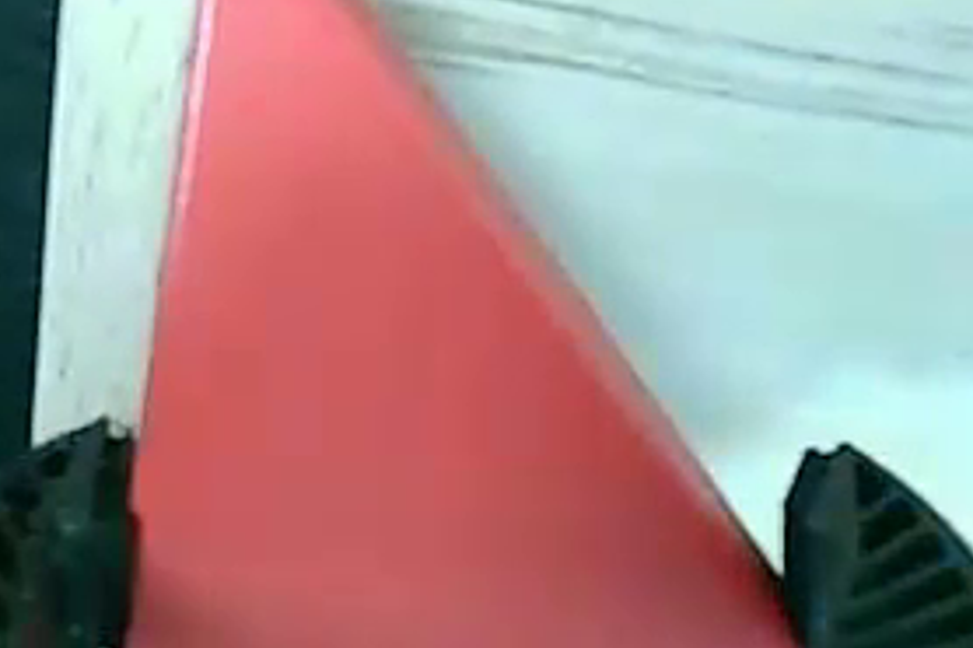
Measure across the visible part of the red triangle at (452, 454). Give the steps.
True span ~ 4.2 cm
Endpoints: (144, 414), (713, 488)
Span in the image = sqrt((713 - 144)**2 + (488 - 414)**2) = 574 px
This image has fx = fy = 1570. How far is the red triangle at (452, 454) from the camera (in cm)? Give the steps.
Distance from the camera = focal length * true span / span in the image = 1570 * 4.2 / 574 = 11.5 cm
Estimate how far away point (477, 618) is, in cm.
12.2
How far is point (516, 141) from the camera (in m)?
0.126
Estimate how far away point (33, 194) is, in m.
0.129
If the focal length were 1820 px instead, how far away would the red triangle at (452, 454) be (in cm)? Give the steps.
Distance from the camera = focal length * true span / span in the image = 1820 * 4.2 / 574 = 13.3 cm
